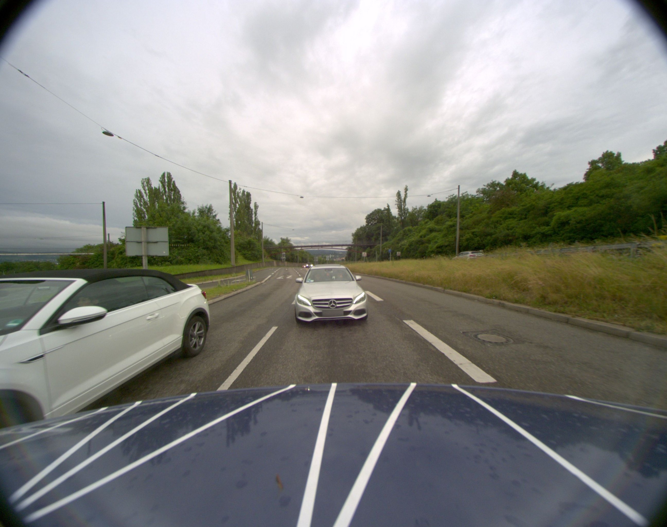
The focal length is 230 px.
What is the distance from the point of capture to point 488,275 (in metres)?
8.74

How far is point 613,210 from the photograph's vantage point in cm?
1916

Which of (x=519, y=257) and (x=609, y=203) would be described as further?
(x=609, y=203)

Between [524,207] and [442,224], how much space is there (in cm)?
2130

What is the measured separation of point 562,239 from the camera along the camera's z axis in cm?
2262

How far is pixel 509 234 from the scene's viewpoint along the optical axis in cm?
2844

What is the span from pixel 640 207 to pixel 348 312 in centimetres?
2557

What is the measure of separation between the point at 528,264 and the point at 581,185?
92.6 feet

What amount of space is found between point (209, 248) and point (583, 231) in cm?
4142

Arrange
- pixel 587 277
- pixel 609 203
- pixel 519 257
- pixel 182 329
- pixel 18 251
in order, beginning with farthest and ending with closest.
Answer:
pixel 18 251
pixel 609 203
pixel 519 257
pixel 587 277
pixel 182 329

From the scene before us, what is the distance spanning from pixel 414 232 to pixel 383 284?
4704 cm

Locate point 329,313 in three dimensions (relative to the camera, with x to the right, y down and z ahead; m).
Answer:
(-0.13, 1.06, 5.26)

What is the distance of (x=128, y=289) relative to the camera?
298cm

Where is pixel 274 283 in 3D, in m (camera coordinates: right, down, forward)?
(-4.85, 1.41, 18.87)

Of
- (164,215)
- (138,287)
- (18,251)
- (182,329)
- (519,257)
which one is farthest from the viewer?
(18,251)

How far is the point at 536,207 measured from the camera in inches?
1096

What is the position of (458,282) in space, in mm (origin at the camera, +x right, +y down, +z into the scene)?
(5566, 738, 10521)

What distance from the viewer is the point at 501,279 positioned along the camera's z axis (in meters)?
8.52

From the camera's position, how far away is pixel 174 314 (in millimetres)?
3501

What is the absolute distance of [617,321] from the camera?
4778 millimetres

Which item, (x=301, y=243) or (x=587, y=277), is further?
(x=301, y=243)

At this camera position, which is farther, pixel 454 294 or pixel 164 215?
pixel 164 215

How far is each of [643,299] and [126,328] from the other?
9095 millimetres
